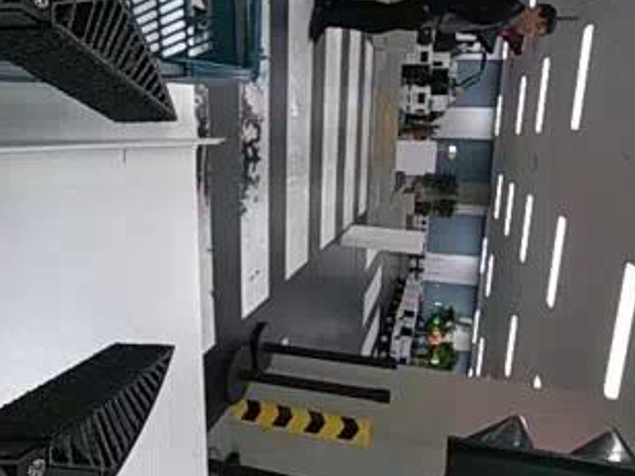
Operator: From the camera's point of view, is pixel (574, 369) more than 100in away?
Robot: Yes.
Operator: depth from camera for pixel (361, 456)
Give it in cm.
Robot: 240.9
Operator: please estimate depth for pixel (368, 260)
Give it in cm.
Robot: 705.9
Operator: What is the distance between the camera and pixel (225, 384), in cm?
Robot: 246.5
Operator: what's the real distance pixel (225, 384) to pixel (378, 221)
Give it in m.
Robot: 5.045
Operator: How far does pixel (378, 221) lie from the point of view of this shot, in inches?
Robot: 282.2
